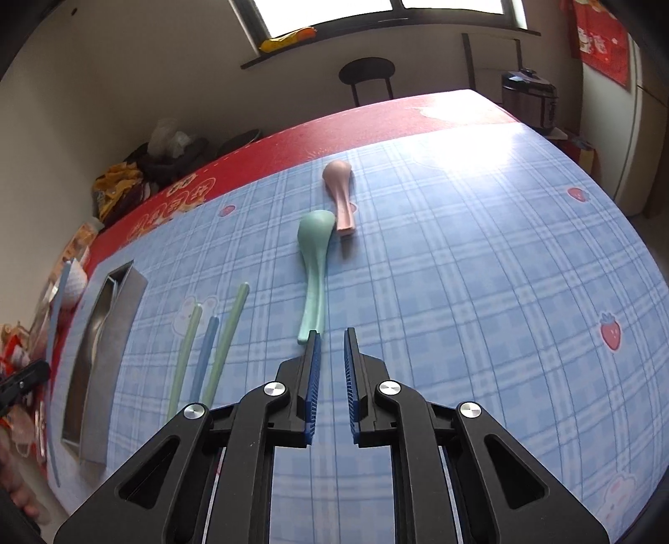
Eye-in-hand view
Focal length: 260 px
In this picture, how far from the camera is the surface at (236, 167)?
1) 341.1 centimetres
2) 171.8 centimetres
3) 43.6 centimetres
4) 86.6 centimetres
3) 43.6 centimetres
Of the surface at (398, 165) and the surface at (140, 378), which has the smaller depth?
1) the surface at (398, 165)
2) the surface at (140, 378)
2) the surface at (140, 378)
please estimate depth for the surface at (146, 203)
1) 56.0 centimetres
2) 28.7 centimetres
1) 56.0 centimetres
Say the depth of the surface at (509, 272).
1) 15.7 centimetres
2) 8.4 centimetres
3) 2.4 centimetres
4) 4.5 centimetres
1) 15.7 centimetres
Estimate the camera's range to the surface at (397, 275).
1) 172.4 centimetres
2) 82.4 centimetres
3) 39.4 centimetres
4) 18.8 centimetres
4) 18.8 centimetres
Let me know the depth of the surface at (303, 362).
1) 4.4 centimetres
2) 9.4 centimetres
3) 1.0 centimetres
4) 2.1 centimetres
2) 9.4 centimetres
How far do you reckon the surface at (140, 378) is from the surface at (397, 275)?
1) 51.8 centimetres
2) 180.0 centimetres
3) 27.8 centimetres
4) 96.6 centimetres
3) 27.8 centimetres
